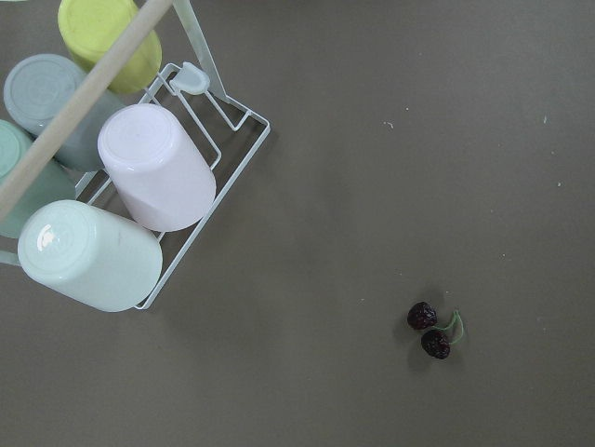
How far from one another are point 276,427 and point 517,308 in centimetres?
25.7

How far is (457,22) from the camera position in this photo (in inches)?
18.92

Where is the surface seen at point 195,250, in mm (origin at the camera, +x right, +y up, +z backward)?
(-102, -24, -433)

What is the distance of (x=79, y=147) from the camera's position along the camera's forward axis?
0.325 meters

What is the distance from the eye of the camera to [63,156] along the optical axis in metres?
0.334

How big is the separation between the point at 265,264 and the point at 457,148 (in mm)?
233

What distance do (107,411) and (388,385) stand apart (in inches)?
10.42

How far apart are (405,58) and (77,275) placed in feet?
1.279

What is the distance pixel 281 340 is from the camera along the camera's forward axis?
0.416 meters

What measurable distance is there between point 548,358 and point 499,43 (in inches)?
13.14

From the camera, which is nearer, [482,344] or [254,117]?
[482,344]

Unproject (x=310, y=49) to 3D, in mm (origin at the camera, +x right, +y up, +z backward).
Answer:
(13, 193, -475)

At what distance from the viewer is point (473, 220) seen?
1.435ft

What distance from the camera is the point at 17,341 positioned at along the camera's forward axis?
41.7cm

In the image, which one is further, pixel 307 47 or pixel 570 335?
pixel 307 47

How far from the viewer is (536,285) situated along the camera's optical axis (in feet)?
1.393

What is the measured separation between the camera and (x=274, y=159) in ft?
1.481

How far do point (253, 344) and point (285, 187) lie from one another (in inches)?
6.24

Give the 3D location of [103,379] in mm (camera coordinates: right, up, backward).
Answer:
(-185, -146, -410)

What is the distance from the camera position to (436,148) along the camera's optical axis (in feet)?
1.484

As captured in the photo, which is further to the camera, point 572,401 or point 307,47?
point 307,47
